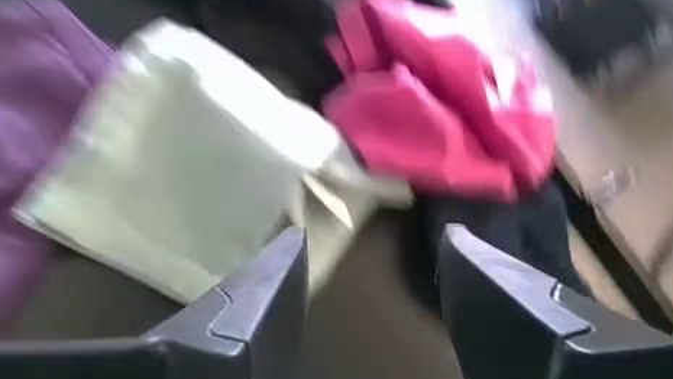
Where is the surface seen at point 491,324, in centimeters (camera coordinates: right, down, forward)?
(2.5, 2.2, 7.8)

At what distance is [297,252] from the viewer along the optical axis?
3.54 inches

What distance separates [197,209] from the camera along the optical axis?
0.24 m

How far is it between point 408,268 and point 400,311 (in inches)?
1.32

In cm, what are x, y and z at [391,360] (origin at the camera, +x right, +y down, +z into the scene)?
(3.4, 10.6, 29.8)

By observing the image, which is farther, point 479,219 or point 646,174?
point 646,174

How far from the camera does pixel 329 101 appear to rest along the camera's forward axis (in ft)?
1.10

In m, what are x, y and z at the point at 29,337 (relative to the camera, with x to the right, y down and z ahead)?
(-0.137, 0.066, 0.211)

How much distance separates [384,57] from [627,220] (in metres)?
2.54

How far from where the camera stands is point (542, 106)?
41.0 centimetres

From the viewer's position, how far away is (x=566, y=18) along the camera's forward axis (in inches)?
102.63

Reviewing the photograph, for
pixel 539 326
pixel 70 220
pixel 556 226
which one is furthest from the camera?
pixel 556 226

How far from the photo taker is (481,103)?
0.33 metres

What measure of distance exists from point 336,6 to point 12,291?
0.28 metres

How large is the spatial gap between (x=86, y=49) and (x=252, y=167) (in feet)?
0.39

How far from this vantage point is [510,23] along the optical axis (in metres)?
2.62

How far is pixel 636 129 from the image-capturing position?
115.80 inches

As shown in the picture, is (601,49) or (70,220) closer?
(70,220)

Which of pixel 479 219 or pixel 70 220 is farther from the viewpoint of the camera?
pixel 479 219

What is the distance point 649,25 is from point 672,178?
975 millimetres

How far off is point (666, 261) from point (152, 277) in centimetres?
286.6

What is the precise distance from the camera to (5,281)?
0.665ft

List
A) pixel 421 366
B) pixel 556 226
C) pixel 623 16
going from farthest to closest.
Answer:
pixel 623 16
pixel 556 226
pixel 421 366
